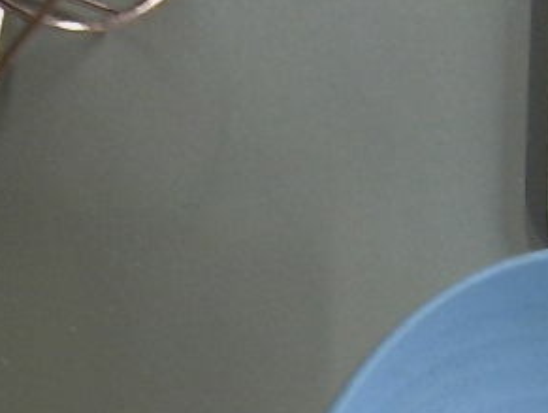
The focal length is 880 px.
What's the distance to point column 149, row 70 from the camera position?
A: 33.8 centimeters B: 8.8 centimeters C: 17.2 centimeters
Answer: A
does point column 112, row 378 sit closer to the lens than point column 456, row 129 does
A: No B: Yes
Answer: B
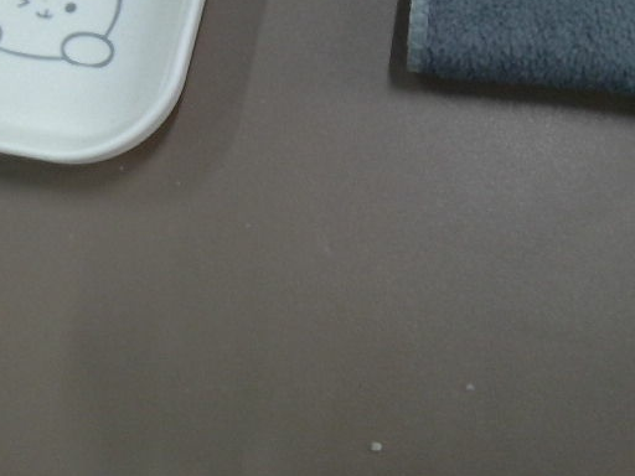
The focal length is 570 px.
What's the distance to point column 318, row 262 from the camera position?
A: 3.9 centimeters B: 1.8 centimeters C: 17.5 centimeters D: 8.2 centimeters
Answer: C
